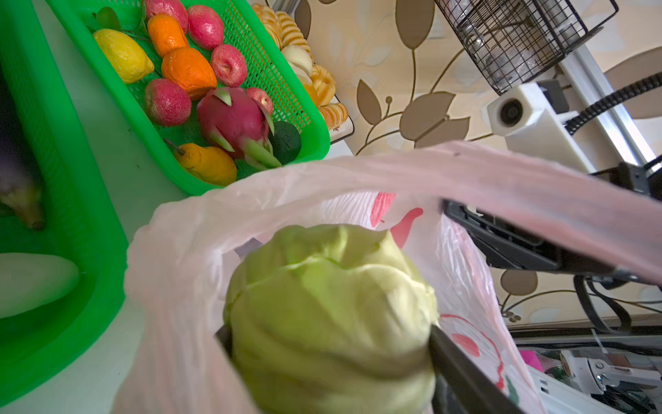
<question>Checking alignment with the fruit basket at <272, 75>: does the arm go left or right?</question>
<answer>left</answer>
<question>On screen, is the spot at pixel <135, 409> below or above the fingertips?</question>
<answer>below</answer>
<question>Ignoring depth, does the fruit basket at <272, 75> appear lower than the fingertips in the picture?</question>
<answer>no</answer>
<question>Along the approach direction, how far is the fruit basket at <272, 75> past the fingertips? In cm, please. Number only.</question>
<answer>40.7</answer>
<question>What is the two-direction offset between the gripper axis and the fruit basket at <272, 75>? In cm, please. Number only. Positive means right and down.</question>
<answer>(-9.8, -10.0)</answer>
